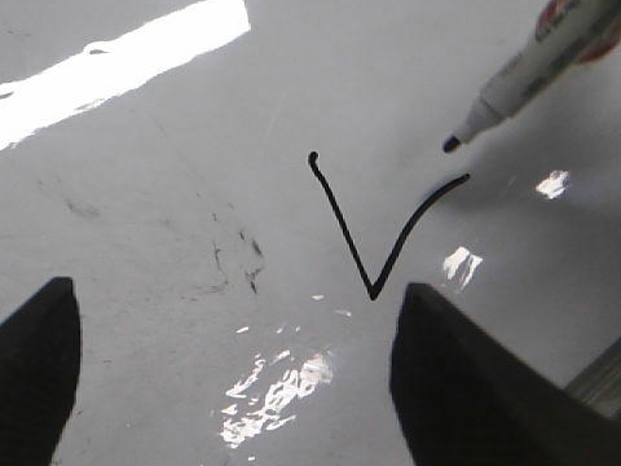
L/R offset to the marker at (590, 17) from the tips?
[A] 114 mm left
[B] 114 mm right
[B] 114 mm right
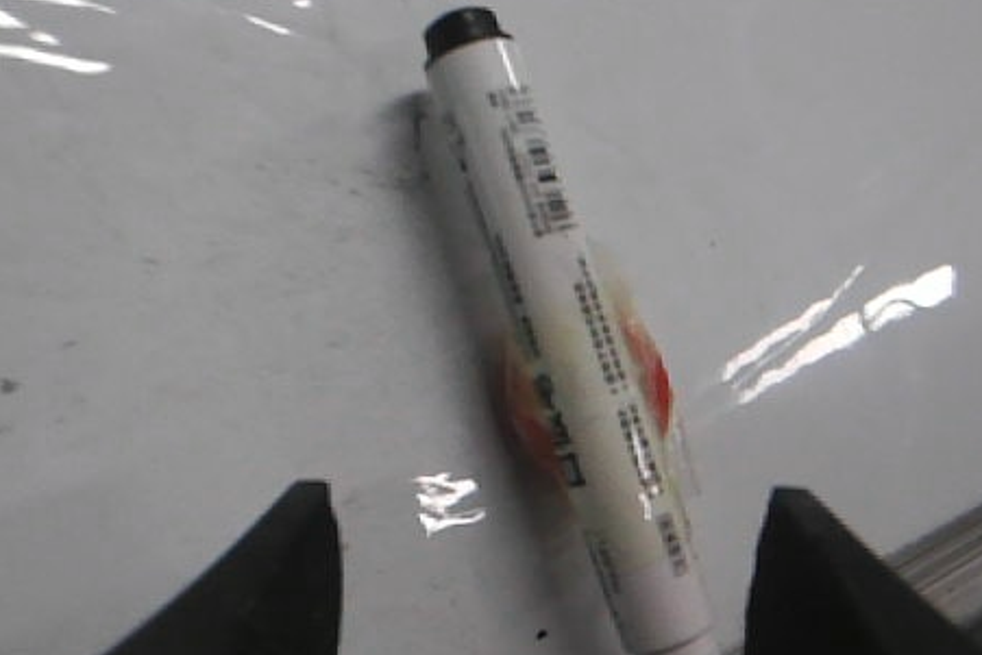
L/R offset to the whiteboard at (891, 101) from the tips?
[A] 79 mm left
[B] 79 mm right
[B] 79 mm right
